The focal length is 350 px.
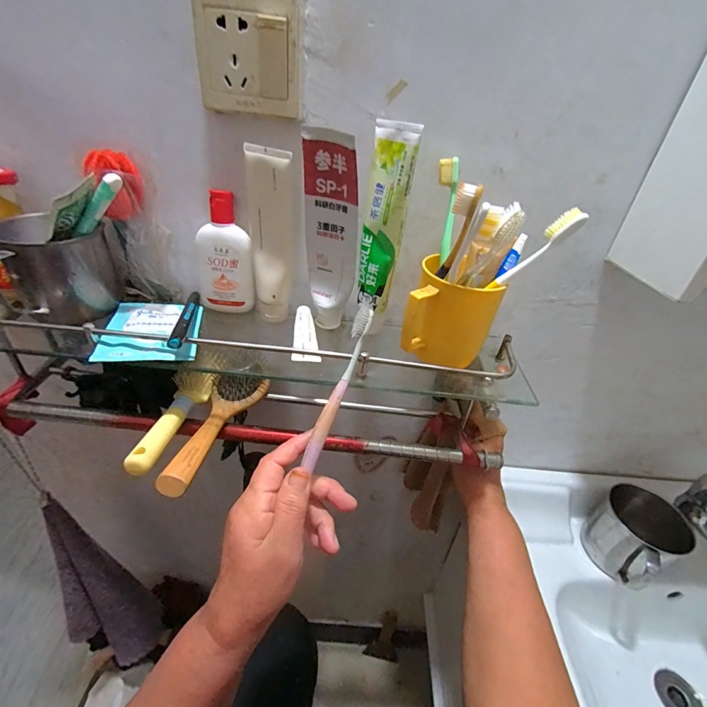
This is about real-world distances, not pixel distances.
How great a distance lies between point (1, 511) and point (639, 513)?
1870 millimetres

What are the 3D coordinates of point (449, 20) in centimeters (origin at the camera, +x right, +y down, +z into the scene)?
(8.0, -27.7, 29.6)

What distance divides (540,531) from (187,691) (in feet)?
1.672

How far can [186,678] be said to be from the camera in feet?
0.848

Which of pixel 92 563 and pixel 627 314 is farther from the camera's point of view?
pixel 92 563

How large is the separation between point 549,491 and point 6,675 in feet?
4.684

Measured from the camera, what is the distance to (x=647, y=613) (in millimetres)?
529

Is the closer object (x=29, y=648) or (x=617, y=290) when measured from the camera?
(x=617, y=290)

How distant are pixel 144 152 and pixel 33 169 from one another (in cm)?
12.8

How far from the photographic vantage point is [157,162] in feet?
1.194

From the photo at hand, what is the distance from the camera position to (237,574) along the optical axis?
0.861 ft

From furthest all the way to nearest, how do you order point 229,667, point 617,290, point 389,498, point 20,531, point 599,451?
point 20,531
point 389,498
point 599,451
point 617,290
point 229,667

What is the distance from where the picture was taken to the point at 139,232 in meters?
0.389

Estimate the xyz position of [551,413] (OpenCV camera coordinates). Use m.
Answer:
(0.285, 0.086, 0.512)

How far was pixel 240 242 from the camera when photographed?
0.377 m

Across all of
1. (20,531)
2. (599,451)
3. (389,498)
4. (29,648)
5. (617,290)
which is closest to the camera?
(617,290)

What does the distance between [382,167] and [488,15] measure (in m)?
0.141

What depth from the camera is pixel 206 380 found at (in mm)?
411

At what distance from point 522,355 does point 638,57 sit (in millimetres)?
301

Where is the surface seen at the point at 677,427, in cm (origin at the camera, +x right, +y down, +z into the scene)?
(48.0, 11.0, 52.6)

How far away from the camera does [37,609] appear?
1.042m

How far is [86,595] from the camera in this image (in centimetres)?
58.0

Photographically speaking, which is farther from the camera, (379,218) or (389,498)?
(389,498)
